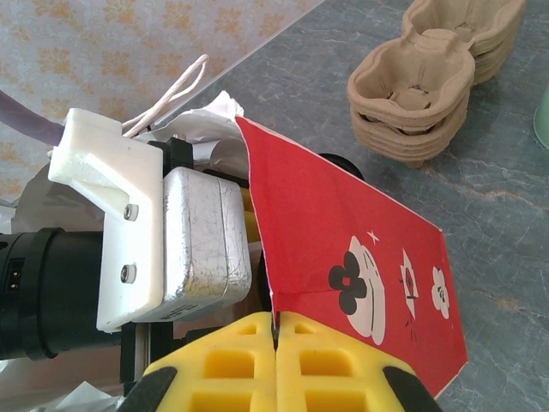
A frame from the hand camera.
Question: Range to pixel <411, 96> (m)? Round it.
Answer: 0.36 meters

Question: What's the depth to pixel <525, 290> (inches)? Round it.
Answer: 12 inches

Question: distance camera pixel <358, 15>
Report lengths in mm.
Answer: 548 millimeters

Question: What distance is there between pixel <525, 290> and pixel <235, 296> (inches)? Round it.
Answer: 13 inches

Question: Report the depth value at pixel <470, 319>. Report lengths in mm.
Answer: 315 millimeters

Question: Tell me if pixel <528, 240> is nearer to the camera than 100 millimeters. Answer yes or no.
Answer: No

